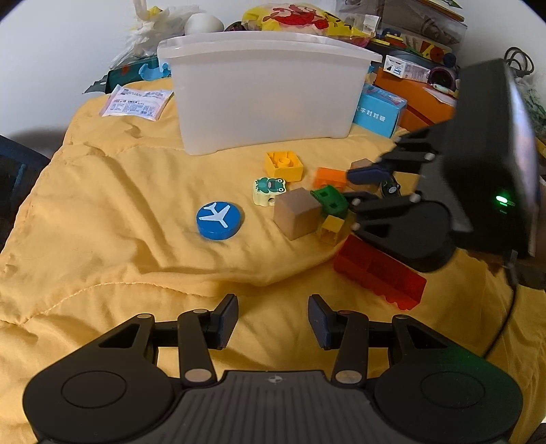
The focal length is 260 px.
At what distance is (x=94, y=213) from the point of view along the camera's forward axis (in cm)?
20.6

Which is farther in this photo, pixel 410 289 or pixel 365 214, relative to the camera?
pixel 365 214

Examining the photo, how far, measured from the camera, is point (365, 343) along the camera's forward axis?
7.6 cm

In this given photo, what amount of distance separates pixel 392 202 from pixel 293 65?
0.626 ft

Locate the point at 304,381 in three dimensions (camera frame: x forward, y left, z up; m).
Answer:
(0.059, -0.008, -0.036)

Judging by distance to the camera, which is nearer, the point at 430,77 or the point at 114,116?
the point at 114,116

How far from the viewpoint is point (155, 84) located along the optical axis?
385mm

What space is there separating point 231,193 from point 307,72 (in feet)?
0.557

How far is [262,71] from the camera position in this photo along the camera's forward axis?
0.752ft

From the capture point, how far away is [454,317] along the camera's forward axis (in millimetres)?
171

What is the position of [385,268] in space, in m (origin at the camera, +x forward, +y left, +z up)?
(0.178, -0.085, -0.019)

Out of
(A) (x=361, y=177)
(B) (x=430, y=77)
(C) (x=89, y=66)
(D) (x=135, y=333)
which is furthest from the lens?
(C) (x=89, y=66)

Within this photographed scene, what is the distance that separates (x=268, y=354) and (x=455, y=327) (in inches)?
6.16

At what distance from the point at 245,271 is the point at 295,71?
226 millimetres

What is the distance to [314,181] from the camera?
0.862ft

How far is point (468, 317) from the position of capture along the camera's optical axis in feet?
0.554

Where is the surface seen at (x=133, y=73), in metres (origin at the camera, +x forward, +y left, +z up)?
(0.395, 0.299, 0.364)

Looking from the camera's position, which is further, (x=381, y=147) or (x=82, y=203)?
(x=381, y=147)

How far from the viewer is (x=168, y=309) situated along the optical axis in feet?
0.540

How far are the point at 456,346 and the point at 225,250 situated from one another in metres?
0.176

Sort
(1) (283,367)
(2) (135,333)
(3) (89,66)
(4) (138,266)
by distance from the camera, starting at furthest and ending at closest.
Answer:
1. (3) (89,66)
2. (4) (138,266)
3. (1) (283,367)
4. (2) (135,333)

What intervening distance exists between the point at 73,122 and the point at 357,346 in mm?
542

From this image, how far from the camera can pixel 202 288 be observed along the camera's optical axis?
0.177 m
